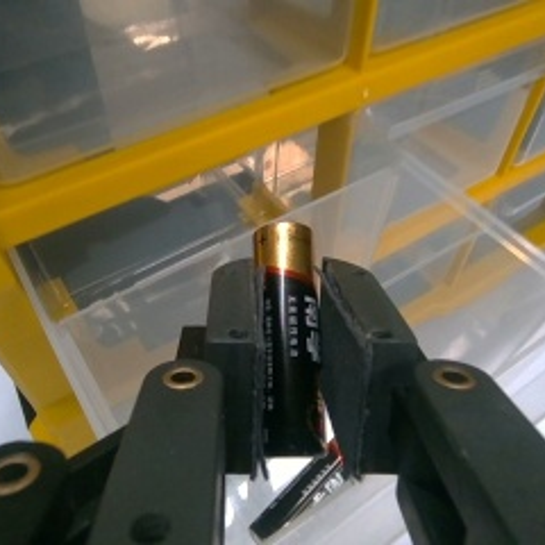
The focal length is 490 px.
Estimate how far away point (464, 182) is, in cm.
25.6
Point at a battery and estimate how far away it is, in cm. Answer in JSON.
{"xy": [294, 425], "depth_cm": 8.5}
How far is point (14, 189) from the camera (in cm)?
12.2
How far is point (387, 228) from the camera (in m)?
0.177
